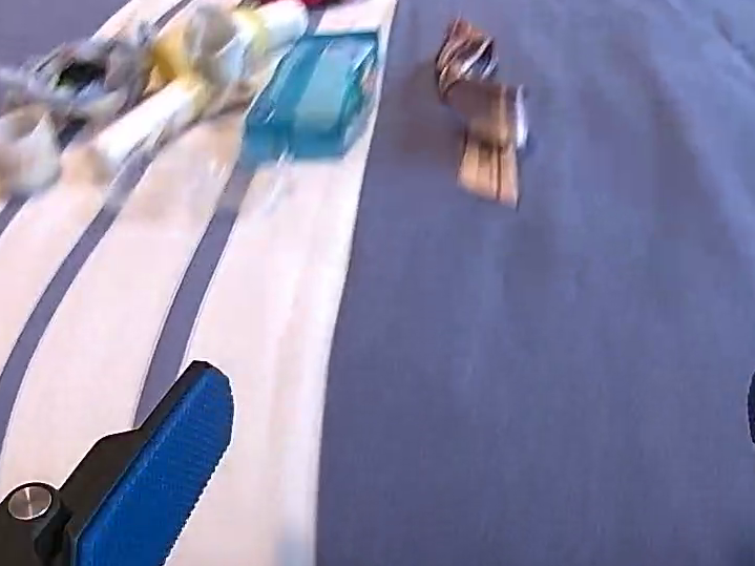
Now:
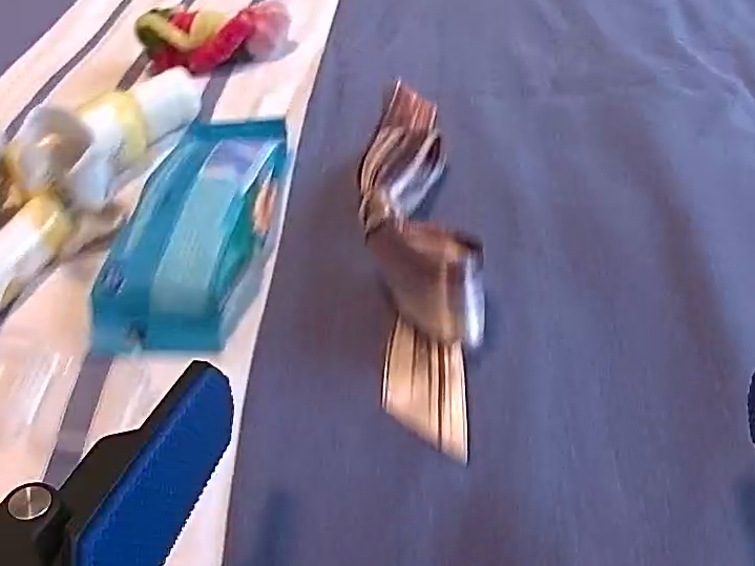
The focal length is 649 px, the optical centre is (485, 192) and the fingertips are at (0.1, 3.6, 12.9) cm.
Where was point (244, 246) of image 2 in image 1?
[357, 98]
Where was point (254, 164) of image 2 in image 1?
[359, 55]
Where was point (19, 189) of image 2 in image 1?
[164, 71]
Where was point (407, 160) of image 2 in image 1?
[471, 52]
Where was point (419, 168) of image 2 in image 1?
[479, 59]
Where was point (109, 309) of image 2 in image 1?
[259, 131]
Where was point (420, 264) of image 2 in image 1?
[487, 91]
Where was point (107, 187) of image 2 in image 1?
[242, 70]
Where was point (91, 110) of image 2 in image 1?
[228, 18]
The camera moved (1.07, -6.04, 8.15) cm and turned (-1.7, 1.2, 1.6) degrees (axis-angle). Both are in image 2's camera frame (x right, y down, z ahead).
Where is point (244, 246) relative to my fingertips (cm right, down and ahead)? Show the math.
In image 1: (357, 98)
Lens distortion: small
Corrected for the turn = (357, 98) rotated by (1.7, -1.2, -1.6) degrees = (339, 82)
Parallax in y = 82 − 246 = -164 px
Pixels from centre = 82 − 192 = -110 px
Depth = (focal length × move down − pixels from centre × move ahead) / parallax = (649 × (-6.04) − (-110) × 8.15) / (-164) = (-3919.96 − (-896.5)) / (-164) = -3023.46 / (-164) = 18.4 cm
Right of the camera ≈ -7.2 cm
Down from the camera ≈ 1.6 cm
Offset = (right, down, depth) − fingertips = (-7.2, 1.6, 18.4) − (0.1, 3.6, 12.9) = (-7.3, -2.0, 5.5) cm
Between the fingers? no
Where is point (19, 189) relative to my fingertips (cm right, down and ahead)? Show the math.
In image 1: (164, 71)
Lens distortion: too large to triangulate
Estimated depth ≈ 18.8 cm
Right of the camera ≈ -16.6 cm
Down from the camera ≈ -0.1 cm
Offset = (right, down, depth) − fingertips = (-16.6, -0.1, 18.8) − (0.1, 3.6, 12.9) = (-16.7, -3.7, 5.9) cm
Between the fingers? no
